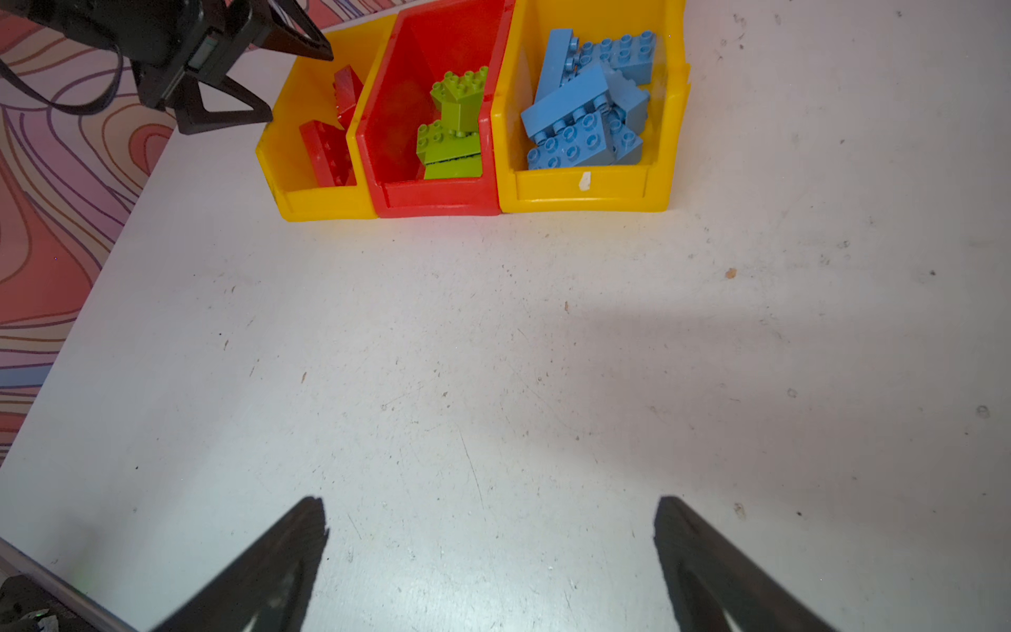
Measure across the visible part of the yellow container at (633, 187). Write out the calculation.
True size ~ 12.2 cm
Opposite edges: (492, 106), (685, 106)
Apparent size = 685 - 492 = 193 px
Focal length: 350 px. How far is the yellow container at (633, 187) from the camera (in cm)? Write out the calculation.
Distance from the camera = focal length * true size / apparent size = 350 * 12.2 / 193 = 22.1 cm
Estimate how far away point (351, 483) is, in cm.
28.0
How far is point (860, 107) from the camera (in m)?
0.25
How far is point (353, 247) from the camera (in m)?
0.37
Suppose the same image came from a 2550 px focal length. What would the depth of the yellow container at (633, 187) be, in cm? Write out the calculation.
Distance from the camera = focal length * true size / apparent size = 2550 * 12.2 / 193 = 161.2 cm
